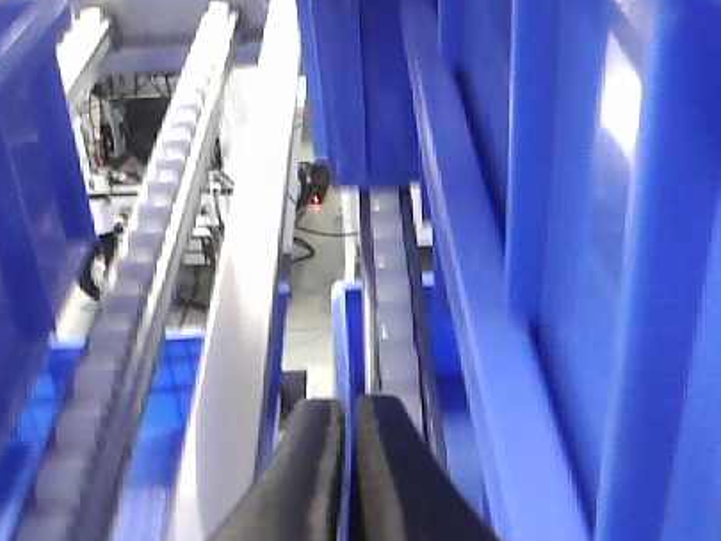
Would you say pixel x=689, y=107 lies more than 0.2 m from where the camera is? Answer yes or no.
No.
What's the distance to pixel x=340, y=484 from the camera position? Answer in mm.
100 mm.
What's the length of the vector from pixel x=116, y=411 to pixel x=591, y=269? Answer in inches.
13.6 in.
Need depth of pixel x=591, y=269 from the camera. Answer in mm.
220 mm.
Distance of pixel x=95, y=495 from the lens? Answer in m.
0.444 m.
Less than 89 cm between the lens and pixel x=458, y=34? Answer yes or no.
Yes.
